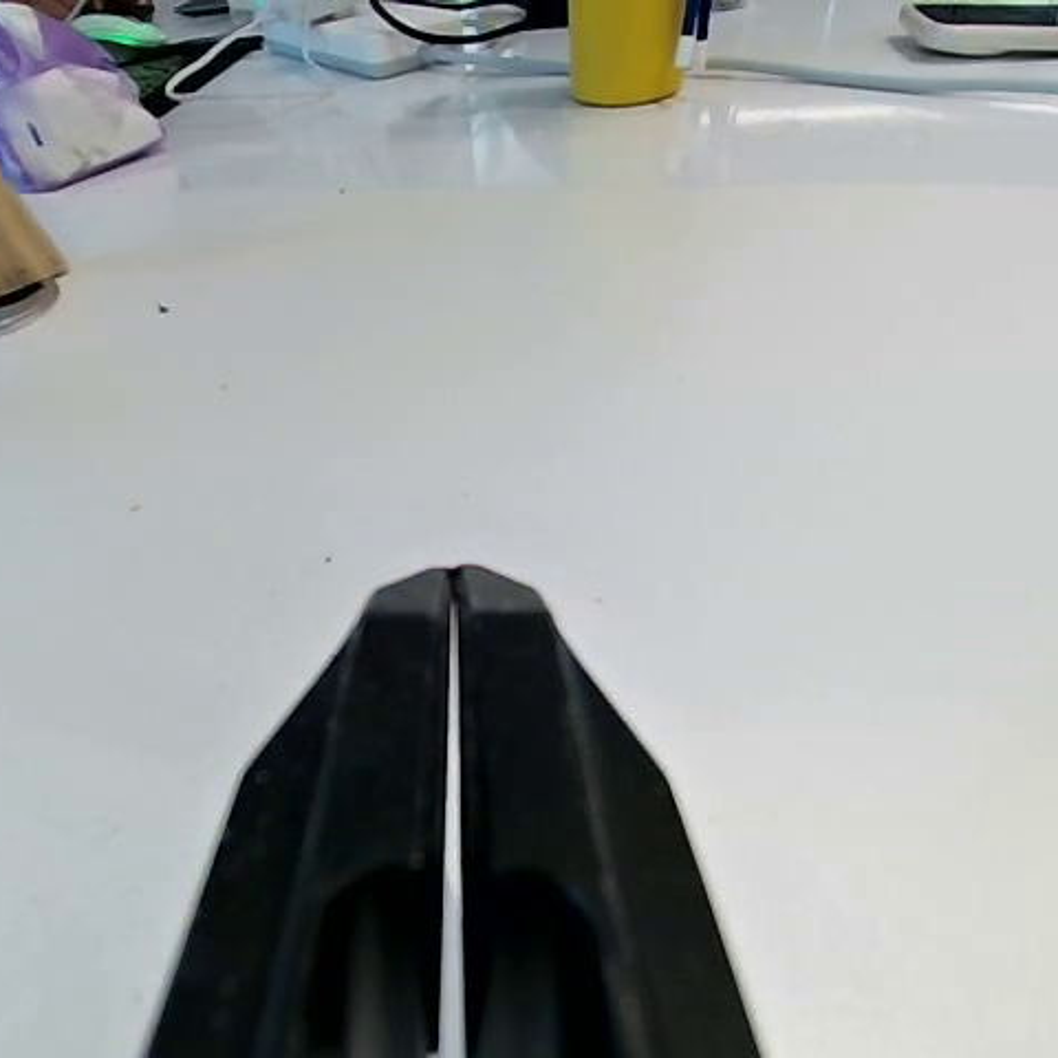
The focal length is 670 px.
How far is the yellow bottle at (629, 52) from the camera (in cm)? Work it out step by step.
Actual size ≈ 5.9 cm
Opposite edges: (571, 52), (675, 52)
Size in pixels = 675 − 571 = 104 px
Depth = focal length × actual size ÷ size in pixels = 670 × 5.9 ÷ 104 = 38.0 cm
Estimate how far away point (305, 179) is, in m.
0.372
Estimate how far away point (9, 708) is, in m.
0.151
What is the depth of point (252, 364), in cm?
24.2
